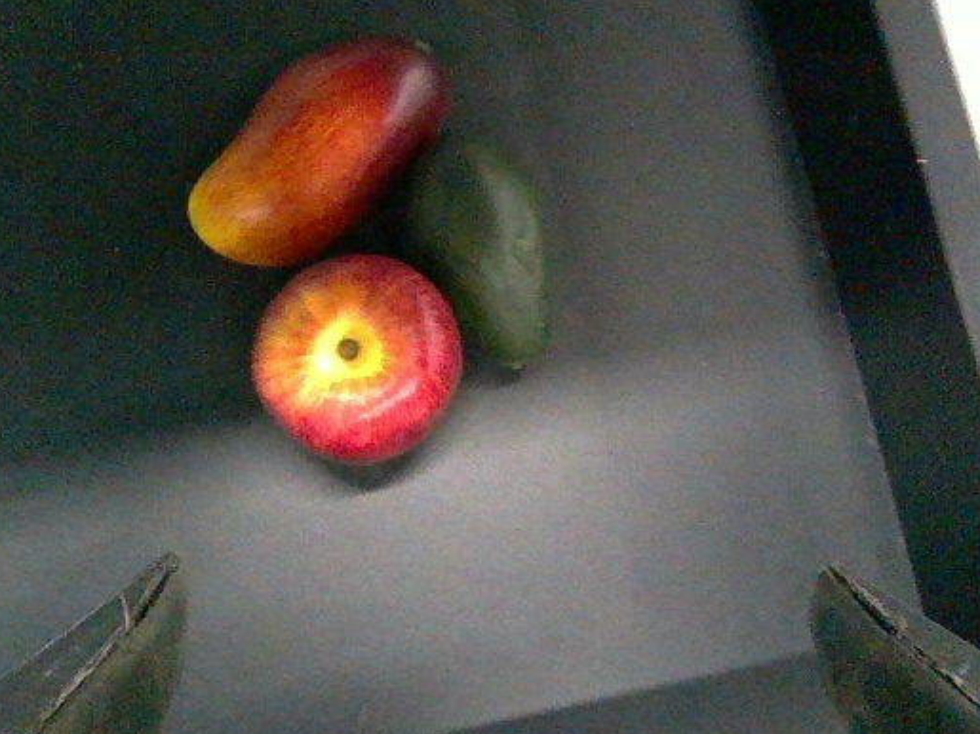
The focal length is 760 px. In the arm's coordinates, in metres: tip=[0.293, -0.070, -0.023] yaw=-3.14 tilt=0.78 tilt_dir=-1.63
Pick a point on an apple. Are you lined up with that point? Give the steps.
Apple: at (356, 356)
Where the gripper would land if lowered vertically: (419, 602)
Gap right in the picture ≈ -0.027 m
Gap up in the picture ≈ 0.079 m
Picture right, in the arm's axes = (cos(yaw), sin(yaw)) = (cos(-3.14), sin(-3.14)) = (-1.000, -0.002)
Picture up, in the arm's axes = (-sin(yaw), cos(yaw)) = (0.002, -1.000)
Move = gap right × picture right + gap up × picture up = -0.027 × (-1.000, -0.002) + 0.079 × (0.002, -1.000) = (0.027, -0.079) m
Goal = tip + move = (0.293, -0.070) + (0.027, -0.079) = (0.320, -0.149) m
Length of the move = √(0.027² + (-0.079)²) = 0.083 m
Lined up (within 0.02 m)? 0.083 ≥ 0.02, so no
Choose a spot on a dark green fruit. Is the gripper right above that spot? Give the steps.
Dark green fruit: at (478, 246)
Where the gripper would land if lowered vertically: (419, 602)
Gap right in the picture ≈ 0.015 m
Gap up in the picture ≈ 0.127 m
Picture right, in the arm's axes = (cos(yaw), sin(yaw)) = (cos(-3.14), sin(-3.14)) = (-1.000, -0.002)
Picture up, in the arm's axes = (-sin(yaw), cos(yaw)) = (0.002, -1.000)
Move = gap right × picture right + gap up × picture up = 0.015 × (-1.000, -0.002) + 0.127 × (0.002, -1.000) = (-0.015, -0.127) m
Goal = tip + move = (0.293, -0.070) + (-0.015, -0.127) = (0.278, -0.197) m
Length of the move = √((-0.015)² + (-0.127)²) = 0.128 m
Lined up (within 0.02 m)? 0.128 ≥ 0.02, so no
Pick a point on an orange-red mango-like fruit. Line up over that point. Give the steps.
Orange-red mango-like fruit: at (318, 149)
Where the gripper would land if lowered vertically: (419, 602)
Gap right in the picture ≈ -0.045 m
Gap up in the picture ≈ 0.160 m
Picture right, in the arm's axes = (cos(yaw), sin(yaw)) = (cos(-3.14), sin(-3.14)) = (-1.000, -0.002)
Picture up, in the arm's axes = (-sin(yaw), cos(yaw)) = (0.002, -1.000)
Move = gap right × picture right + gap up × picture up = -0.045 × (-1.000, -0.002) + 0.160 × (0.002, -1.000) = (0.045, -0.160) m
Goal = tip + move = (0.293, -0.070) + (0.045, -0.160) = (0.338, -0.230) m
Length of the move = √(0.045² + (-0.160)²) = 0.166 m
Lined up before the move (within 0.02 m)? 0.166 ≥ 0.02, so no
